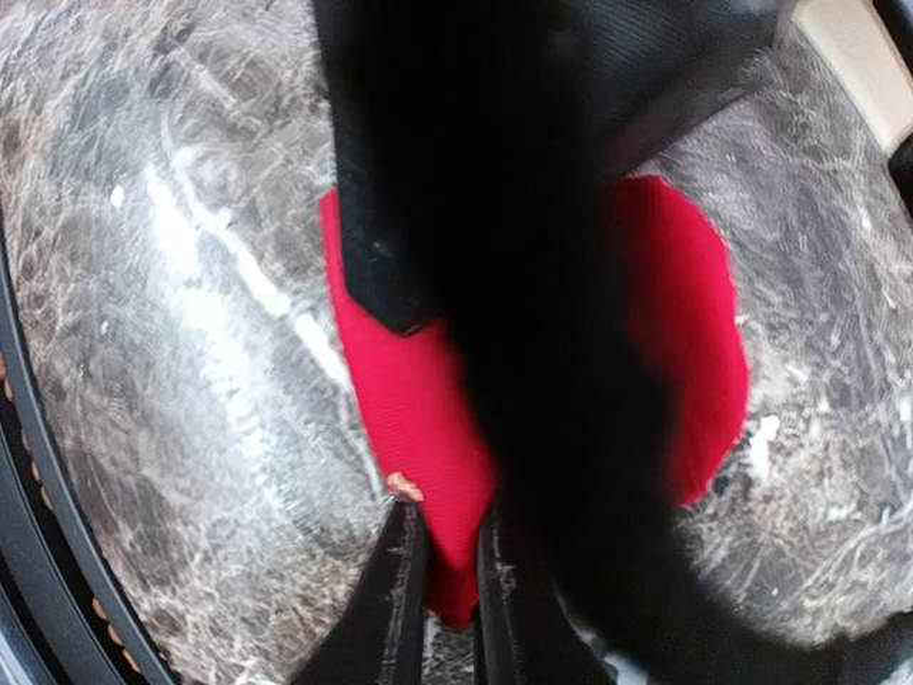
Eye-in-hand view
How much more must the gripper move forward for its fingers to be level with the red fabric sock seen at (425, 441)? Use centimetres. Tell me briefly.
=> Roughly 1.8 centimetres.
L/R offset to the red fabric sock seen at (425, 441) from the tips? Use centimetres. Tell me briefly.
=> Looks like 0.5 centimetres to the left.
